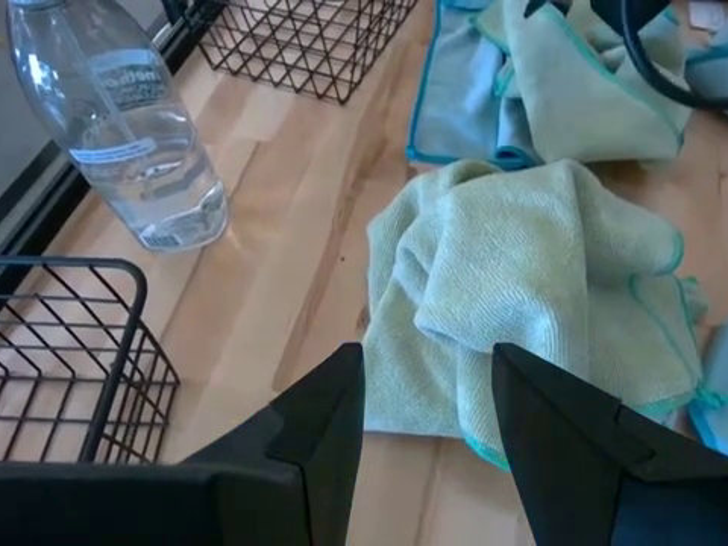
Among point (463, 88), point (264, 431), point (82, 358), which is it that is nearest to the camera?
point (264, 431)

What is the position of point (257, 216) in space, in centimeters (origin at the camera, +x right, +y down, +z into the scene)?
(-9.1, -4.8, 42.3)

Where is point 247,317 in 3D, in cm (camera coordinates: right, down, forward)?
(-8.7, 3.4, 37.5)

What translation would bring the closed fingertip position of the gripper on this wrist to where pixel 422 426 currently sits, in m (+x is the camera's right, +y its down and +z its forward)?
(0.020, 0.071, 0.179)

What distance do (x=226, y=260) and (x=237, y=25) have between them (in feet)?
1.05

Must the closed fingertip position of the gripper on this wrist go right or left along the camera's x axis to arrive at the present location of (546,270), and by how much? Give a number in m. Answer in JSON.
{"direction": "right", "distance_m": 0.075}

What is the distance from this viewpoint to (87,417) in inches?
13.47

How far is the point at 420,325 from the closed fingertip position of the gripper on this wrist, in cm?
14.8

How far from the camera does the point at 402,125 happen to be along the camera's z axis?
0.47 meters

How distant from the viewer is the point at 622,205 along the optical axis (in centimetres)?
27.6

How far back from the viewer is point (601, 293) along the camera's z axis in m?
0.28

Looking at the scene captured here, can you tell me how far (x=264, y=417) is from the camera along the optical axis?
7.1 centimetres

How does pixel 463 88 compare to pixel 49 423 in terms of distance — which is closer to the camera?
pixel 49 423

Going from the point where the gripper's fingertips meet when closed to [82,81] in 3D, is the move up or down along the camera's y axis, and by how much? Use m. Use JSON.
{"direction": "up", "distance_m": 0.129}

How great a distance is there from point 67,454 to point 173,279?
14.0 cm

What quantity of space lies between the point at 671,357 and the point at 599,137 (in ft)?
0.64

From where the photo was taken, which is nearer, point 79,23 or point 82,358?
point 79,23

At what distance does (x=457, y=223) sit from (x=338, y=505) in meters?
0.21

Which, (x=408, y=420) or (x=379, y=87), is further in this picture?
(x=379, y=87)

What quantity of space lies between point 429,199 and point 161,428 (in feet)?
0.77

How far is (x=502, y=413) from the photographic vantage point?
0.319 feet

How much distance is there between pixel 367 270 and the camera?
1.268 feet

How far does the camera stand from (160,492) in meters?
0.04

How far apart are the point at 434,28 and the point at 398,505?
19.04 inches

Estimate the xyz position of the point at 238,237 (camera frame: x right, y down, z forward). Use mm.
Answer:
(-104, -30, 413)

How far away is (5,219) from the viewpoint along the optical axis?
1574mm

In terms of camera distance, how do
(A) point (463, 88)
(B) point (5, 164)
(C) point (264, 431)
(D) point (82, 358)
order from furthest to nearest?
1. (B) point (5, 164)
2. (A) point (463, 88)
3. (D) point (82, 358)
4. (C) point (264, 431)
